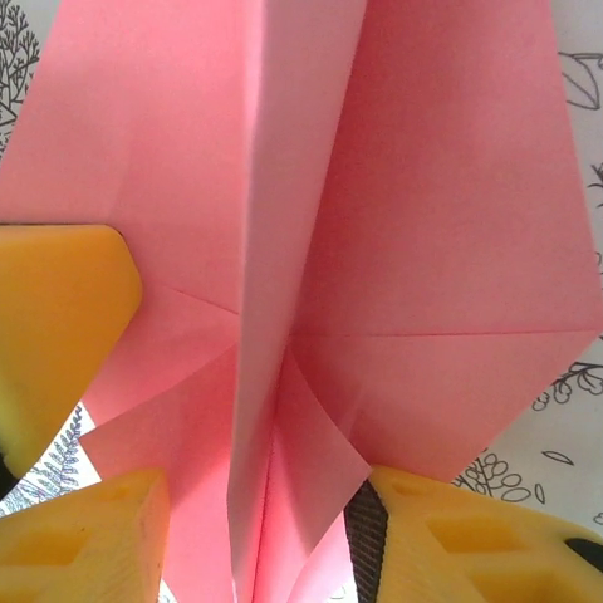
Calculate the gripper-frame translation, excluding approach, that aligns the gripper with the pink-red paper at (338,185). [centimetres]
right 1.3, up 5.5
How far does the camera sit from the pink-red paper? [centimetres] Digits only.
8.2
